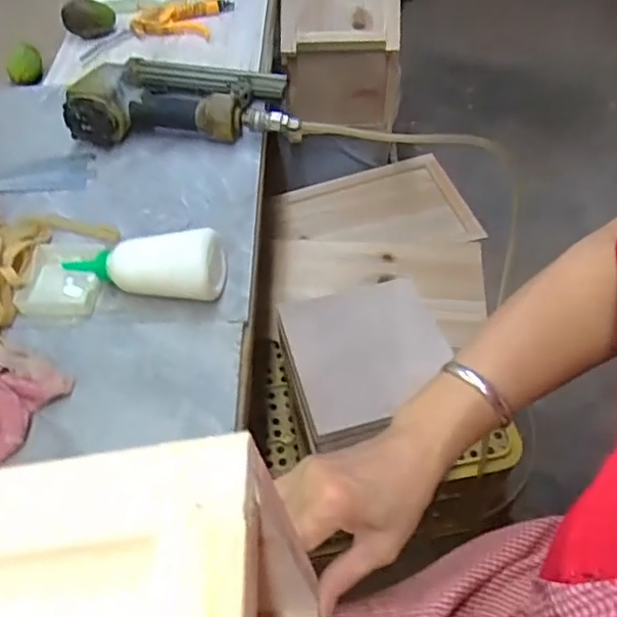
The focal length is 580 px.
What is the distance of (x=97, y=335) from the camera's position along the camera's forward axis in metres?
0.53

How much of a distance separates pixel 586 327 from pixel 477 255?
66.4cm

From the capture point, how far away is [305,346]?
2.150 feet

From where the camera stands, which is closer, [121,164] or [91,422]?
[91,422]

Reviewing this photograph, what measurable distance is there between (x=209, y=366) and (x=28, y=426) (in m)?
0.15

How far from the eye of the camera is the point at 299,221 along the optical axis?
111.3 centimetres

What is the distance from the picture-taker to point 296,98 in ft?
3.70

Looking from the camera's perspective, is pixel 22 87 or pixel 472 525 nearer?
pixel 22 87

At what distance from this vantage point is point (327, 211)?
3.652 feet

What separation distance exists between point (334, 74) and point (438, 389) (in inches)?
32.47

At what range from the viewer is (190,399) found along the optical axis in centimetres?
48.9

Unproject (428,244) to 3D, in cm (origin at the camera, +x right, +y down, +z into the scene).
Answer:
(22.0, -11.7, 106.3)

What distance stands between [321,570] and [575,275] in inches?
10.44

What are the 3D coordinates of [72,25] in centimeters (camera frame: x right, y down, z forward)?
(-33.8, -40.5, 82.8)

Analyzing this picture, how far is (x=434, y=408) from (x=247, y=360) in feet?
0.61

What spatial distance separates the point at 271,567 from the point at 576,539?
8.08 inches

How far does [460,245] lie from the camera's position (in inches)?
41.45

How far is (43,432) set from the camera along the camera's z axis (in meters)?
0.48

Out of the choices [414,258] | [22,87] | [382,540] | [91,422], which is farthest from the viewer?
[414,258]

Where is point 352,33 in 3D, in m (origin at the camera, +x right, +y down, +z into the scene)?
(0.077, -0.477, 1.004)

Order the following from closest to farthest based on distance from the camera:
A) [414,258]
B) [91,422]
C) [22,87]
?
[91,422] < [22,87] < [414,258]

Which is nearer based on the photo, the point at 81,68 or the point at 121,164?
the point at 121,164

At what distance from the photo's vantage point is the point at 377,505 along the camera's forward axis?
37.0 cm
